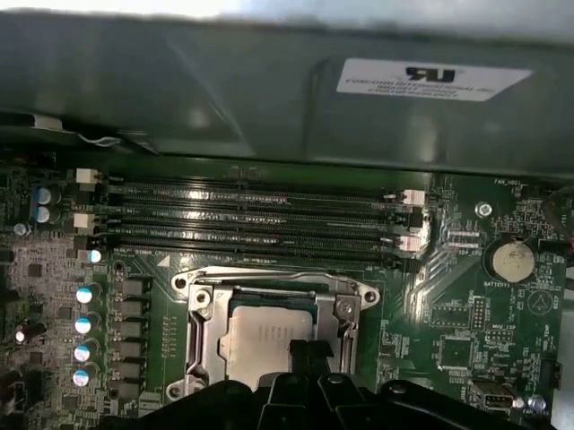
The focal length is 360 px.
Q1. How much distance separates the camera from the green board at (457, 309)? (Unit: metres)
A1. Close to 0.177 metres.

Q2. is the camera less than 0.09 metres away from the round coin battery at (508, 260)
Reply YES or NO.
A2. NO

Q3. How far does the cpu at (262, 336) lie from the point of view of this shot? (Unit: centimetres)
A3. 17.1 centimetres or so.

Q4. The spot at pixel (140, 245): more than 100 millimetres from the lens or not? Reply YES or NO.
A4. YES

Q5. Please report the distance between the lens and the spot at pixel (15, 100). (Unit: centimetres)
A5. The camera is 10.7 centimetres from the spot at pixel (15, 100).

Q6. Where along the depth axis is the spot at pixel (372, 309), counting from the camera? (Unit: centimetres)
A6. Depth: 17.8 centimetres.

